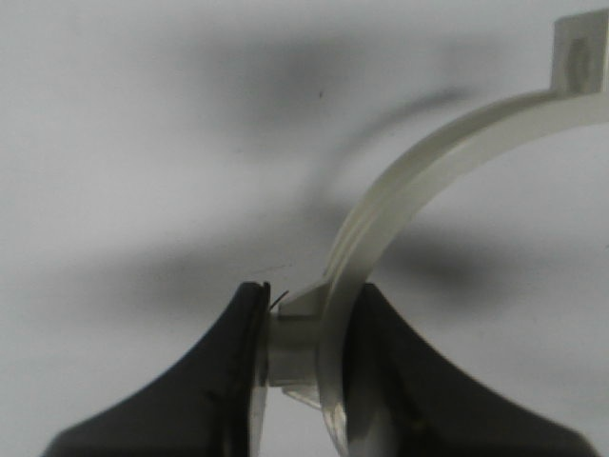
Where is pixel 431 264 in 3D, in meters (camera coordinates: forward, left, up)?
(0.175, -0.047, -0.021)

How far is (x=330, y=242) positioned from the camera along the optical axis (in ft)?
0.549

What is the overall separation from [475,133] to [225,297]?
0.347 feet

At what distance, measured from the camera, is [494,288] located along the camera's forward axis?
18.0 centimetres

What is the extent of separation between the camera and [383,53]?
0.518 ft

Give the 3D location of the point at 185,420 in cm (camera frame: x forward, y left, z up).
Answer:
(6.2, 1.6, -2.8)

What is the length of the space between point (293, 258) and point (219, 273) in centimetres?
2.7

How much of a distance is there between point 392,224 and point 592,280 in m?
0.124

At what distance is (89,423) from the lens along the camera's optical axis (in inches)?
2.40

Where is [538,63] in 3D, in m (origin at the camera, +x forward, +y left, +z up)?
(0.164, -0.081, 0.050)

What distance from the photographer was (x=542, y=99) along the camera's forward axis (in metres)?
0.103

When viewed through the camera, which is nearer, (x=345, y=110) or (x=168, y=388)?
(x=168, y=388)

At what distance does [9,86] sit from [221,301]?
3.84 inches

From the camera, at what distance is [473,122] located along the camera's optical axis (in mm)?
106

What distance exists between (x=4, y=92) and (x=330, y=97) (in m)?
0.104

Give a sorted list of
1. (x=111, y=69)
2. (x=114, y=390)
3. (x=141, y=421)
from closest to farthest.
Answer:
1. (x=141, y=421)
2. (x=111, y=69)
3. (x=114, y=390)

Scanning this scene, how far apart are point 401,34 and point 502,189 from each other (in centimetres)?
6.7

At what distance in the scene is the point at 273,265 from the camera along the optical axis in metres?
0.167

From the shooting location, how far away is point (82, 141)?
0.503 ft

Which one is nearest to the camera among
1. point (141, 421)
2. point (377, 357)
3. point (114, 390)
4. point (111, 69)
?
point (141, 421)

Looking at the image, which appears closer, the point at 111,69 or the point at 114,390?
the point at 111,69

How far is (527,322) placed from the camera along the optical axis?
0.604ft

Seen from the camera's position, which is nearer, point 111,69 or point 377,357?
point 377,357
